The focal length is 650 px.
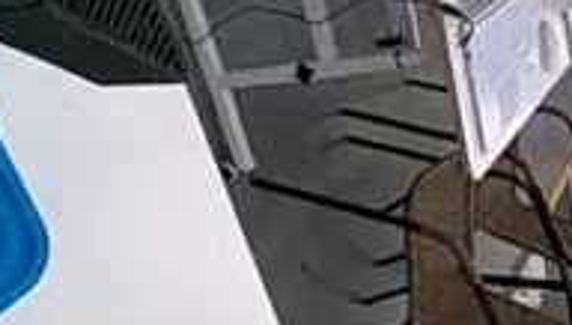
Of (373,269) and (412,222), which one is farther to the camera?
(373,269)

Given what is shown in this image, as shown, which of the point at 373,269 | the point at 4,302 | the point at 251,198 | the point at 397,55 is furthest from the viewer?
the point at 373,269

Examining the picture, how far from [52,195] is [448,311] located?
1.40 meters

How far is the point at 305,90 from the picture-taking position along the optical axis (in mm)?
1914

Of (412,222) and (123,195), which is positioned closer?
(123,195)

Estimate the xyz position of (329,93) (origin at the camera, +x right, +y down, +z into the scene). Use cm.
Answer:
(13.8, -20.6, 200.4)

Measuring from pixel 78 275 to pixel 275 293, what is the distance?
1.37m

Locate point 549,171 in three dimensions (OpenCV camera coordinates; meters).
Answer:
(1.764, 0.047, 4.123)

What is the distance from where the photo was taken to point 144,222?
0.48 meters

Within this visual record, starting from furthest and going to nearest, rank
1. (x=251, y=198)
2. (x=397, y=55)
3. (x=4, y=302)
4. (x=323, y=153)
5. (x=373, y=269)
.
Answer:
(x=373, y=269) → (x=323, y=153) → (x=251, y=198) → (x=397, y=55) → (x=4, y=302)

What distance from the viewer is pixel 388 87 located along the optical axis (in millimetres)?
2311

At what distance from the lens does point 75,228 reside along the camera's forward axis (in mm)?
438

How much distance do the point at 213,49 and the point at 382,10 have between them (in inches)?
37.09

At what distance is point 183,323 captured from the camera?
0.51 metres

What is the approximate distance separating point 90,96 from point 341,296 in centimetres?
168.1

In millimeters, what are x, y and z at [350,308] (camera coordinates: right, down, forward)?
(209, 478, 2080)

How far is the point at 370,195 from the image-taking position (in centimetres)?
219.8

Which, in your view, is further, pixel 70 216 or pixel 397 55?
pixel 397 55

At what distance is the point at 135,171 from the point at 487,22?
2.771 ft

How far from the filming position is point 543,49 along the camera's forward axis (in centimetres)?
143.6

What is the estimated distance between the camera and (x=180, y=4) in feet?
4.95

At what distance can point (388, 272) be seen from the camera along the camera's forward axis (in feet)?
7.51

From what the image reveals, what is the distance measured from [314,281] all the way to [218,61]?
0.74m
